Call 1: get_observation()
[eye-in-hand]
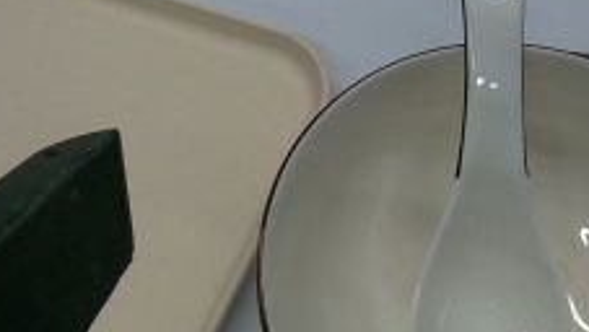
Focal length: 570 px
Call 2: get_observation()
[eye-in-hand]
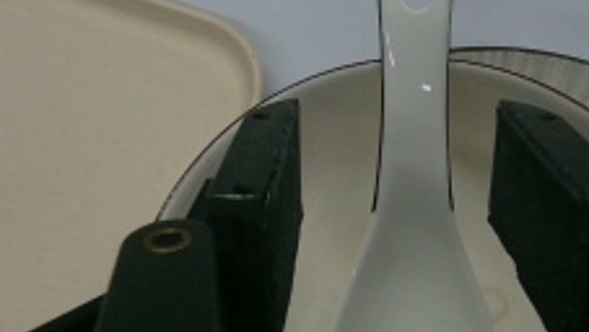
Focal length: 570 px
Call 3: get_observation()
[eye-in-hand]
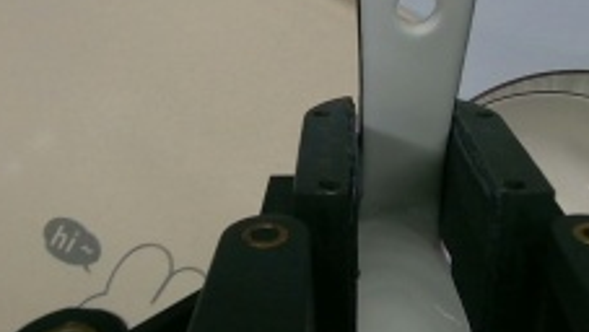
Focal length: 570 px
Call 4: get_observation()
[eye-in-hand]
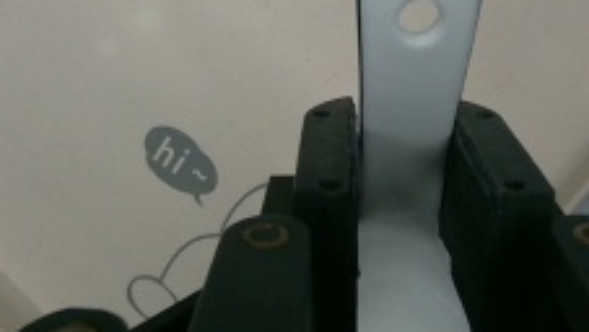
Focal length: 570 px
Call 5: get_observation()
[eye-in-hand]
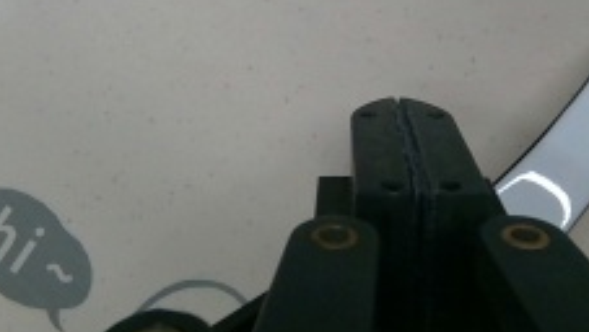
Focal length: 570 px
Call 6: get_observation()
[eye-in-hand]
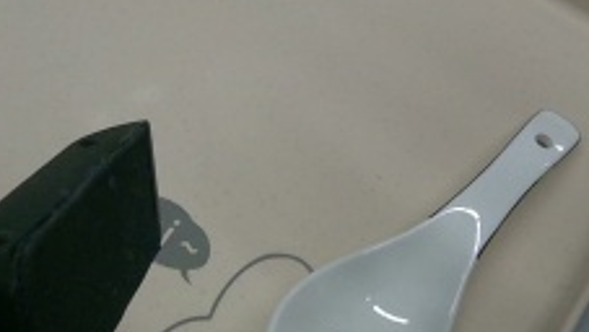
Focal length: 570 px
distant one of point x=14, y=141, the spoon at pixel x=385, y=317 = point x=14, y=141
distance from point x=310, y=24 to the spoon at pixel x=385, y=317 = 11.7 centimeters
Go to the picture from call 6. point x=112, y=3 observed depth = 23.2 centimeters
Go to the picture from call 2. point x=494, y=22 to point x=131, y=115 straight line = 14.1 centimeters
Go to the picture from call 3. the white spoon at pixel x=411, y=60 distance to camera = 8.6 centimeters
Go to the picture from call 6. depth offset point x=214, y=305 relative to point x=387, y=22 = -4.7 centimeters
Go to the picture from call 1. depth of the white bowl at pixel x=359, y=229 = 15.4 centimeters
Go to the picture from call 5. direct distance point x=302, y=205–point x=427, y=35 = 4.5 centimeters
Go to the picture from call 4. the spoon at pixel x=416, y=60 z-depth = 8.5 centimeters
